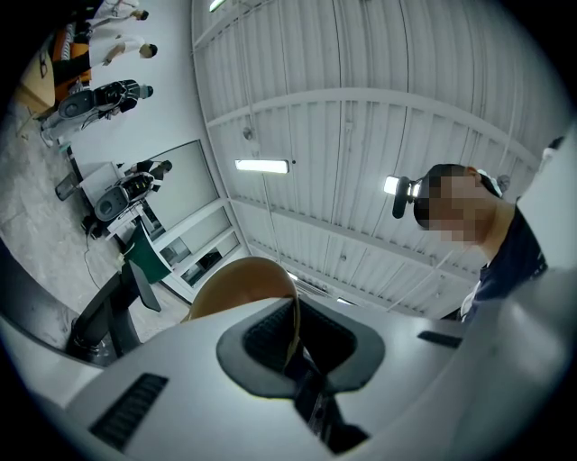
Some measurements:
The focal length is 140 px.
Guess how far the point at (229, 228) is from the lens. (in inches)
163.1
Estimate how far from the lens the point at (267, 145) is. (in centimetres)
213.3
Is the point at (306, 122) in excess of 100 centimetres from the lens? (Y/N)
Y
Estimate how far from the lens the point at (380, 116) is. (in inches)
42.7
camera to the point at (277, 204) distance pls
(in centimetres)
294.9
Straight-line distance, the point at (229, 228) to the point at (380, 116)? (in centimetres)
442.2
